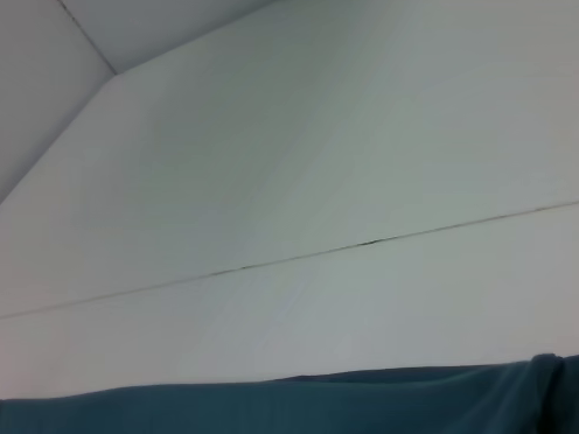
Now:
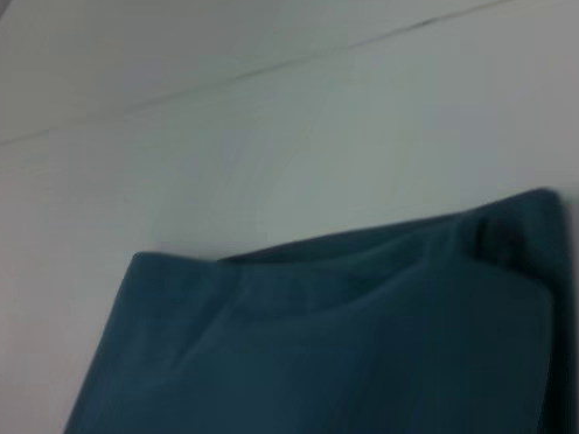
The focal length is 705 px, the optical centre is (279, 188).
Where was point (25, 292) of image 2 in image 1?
out of view
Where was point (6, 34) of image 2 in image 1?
[2, 220]
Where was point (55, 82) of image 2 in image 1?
[41, 268]
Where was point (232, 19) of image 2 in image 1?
[212, 224]
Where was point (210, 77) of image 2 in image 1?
[185, 274]
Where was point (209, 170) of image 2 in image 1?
[172, 360]
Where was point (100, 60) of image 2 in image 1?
[87, 250]
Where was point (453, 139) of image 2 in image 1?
[391, 346]
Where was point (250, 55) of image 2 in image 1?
[223, 257]
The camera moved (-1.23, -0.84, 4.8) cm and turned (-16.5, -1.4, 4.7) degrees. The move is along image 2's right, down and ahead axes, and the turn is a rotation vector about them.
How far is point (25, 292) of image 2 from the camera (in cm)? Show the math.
Match in image 1: out of view, so can't triangulate
Depth ≈ 53.5 cm
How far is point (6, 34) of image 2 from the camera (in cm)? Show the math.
Match in image 1: (2, 220)
Lens distortion: small
Corrected for the turn = (2, 220) rotated by (16.5, 1.4, -4.7) degrees = (10, 37)
Disparity in x = 10 − 6 = 4 px, too small to triangulate
Depth ≈ 93.3 cm
